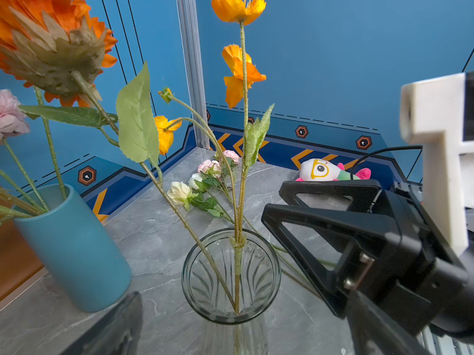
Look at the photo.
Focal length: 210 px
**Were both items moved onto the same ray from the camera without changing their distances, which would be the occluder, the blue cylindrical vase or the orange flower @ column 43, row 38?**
the orange flower

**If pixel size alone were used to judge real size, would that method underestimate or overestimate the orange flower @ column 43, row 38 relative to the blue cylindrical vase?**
overestimate

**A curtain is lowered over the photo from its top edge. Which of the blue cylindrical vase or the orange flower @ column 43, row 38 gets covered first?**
the orange flower

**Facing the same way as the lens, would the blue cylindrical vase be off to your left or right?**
left

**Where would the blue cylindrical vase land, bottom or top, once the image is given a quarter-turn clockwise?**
top

